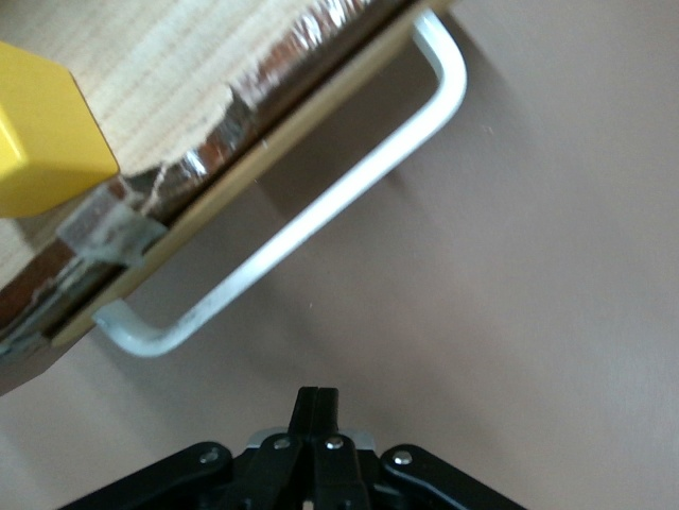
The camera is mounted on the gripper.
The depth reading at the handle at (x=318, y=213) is 14.8 cm.
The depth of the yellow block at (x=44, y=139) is 14.4 cm.
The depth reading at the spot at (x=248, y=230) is 30.3 cm.
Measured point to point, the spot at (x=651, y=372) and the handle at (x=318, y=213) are 28.2 cm apart.
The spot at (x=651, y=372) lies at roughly 28.6 cm from the camera.
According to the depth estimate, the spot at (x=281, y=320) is 31.1 cm from the camera.
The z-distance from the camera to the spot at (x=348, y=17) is 10.4 cm.
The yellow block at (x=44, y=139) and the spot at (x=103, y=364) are 24.5 cm apart.
